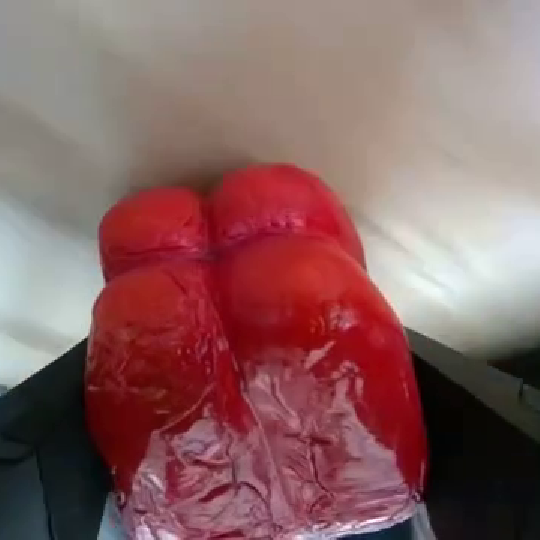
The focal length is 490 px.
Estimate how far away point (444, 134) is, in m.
0.092
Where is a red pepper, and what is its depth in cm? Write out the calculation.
Position in the image: (255, 419)
Edge pixels: (87, 384), (404, 334)
Span in pixels = sqrt((404 - 87)^2 + (384 - 334)^2) = 321 px
Actual span ≈ 5.0 cm
Distance from the camera = focal length * actual span / span in pixels = 490 * 5.0 / 321 = 7.6 cm
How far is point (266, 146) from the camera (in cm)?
9.6
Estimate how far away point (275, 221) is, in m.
0.083
